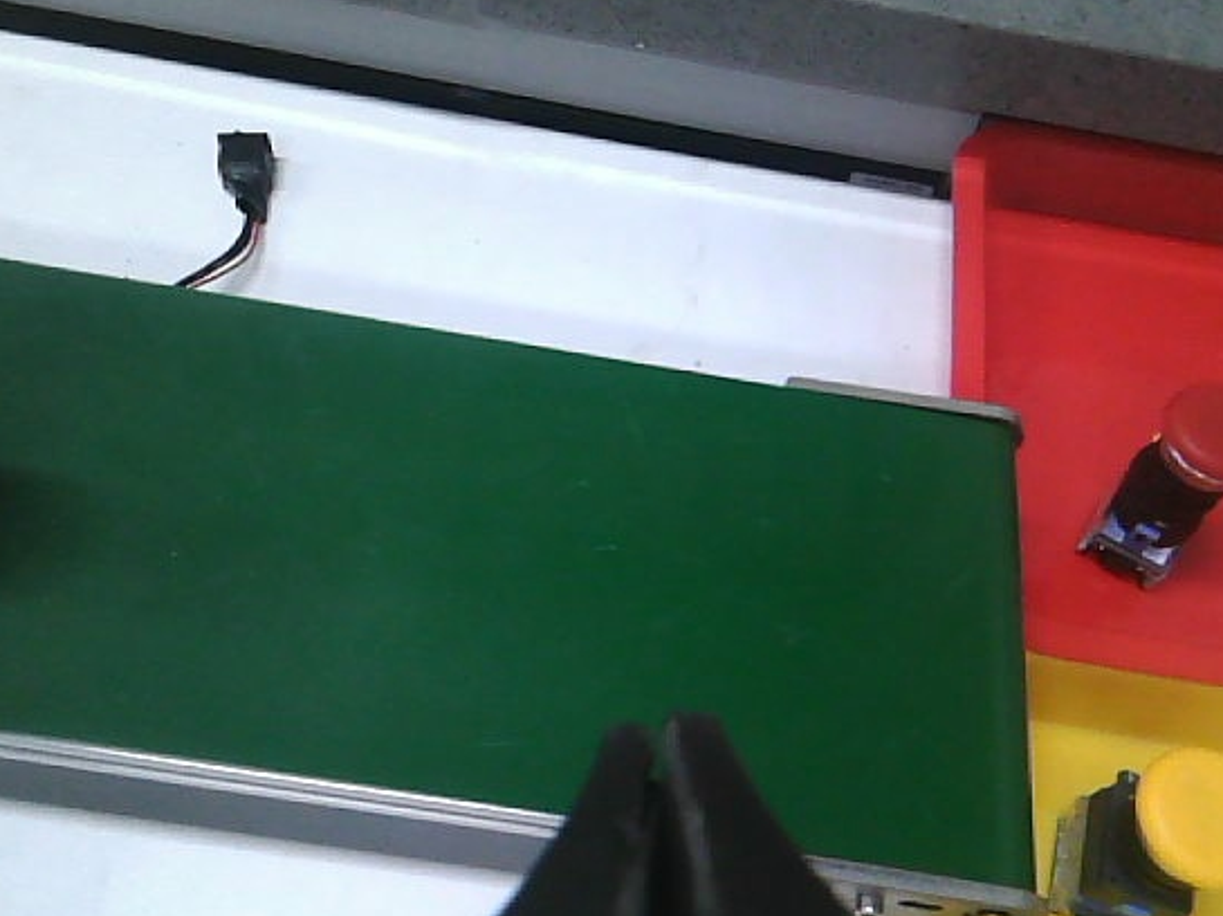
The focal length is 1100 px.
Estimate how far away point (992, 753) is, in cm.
31.0
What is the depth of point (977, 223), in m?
0.465
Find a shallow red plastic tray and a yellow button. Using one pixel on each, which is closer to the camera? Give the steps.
Shallow red plastic tray: at (1127, 272), depth ≈ 50.0 cm
Yellow button: at (1208, 818), depth ≈ 29.3 cm
Compare the depths: 29.3 < 50.0
Closer to the camera: yellow button
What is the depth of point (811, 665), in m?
0.318
